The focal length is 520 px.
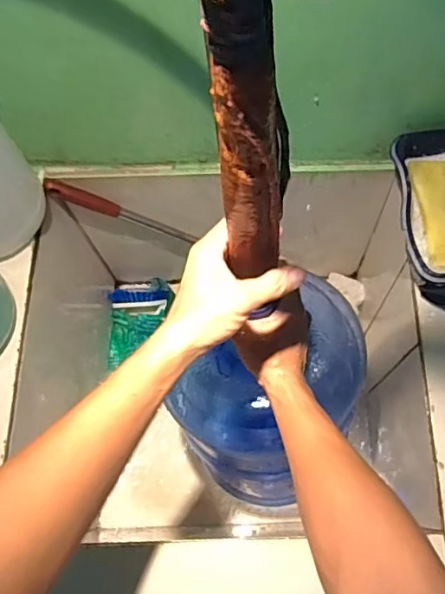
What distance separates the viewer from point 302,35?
0.531 meters

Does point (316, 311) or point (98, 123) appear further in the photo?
point (98, 123)

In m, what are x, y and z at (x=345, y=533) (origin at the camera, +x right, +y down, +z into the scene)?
(0.092, 0.177, 0.374)

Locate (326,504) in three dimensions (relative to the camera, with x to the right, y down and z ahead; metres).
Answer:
(0.082, 0.164, 0.396)

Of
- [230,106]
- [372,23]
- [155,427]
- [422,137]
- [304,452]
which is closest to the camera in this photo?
[230,106]

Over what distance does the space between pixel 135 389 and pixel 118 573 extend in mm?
308

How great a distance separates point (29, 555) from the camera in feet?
1.046

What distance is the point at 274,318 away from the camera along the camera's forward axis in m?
0.525

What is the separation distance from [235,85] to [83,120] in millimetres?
465

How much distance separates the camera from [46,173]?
762mm

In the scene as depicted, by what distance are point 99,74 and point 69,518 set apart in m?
0.479

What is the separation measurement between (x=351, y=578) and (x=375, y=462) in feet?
1.959

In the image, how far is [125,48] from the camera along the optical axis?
57.7 centimetres

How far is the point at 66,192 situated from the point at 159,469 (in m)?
0.511

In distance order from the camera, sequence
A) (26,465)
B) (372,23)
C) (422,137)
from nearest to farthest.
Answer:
(26,465) → (372,23) → (422,137)

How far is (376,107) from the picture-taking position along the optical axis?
634 mm

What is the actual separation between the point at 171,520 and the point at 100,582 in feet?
1.231

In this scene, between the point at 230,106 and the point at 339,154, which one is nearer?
the point at 230,106

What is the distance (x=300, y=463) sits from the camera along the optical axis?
439mm

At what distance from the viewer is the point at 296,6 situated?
0.500m

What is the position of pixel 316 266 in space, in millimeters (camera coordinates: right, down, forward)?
(190, -61, 1030)

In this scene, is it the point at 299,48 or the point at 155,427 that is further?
the point at 155,427

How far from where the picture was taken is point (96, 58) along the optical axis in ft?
1.939
